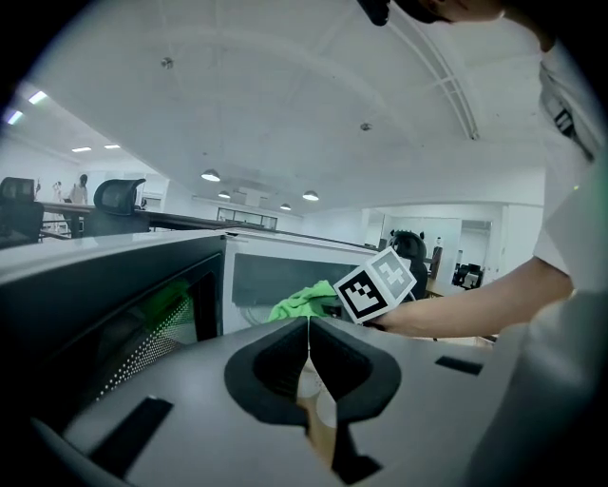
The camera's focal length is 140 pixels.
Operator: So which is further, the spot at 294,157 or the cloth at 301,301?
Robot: The spot at 294,157 is more distant.
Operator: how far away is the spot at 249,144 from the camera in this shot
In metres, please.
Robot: Maybe 3.67m.
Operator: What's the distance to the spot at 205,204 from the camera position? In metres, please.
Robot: Close to 6.58m.
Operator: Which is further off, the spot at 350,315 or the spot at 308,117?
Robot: The spot at 308,117.
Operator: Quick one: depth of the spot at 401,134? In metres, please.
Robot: I'd say 2.40m.
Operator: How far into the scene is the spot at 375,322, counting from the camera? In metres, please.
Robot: It's 0.20m away.
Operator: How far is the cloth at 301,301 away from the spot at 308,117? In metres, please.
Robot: Around 3.81m, point to point.
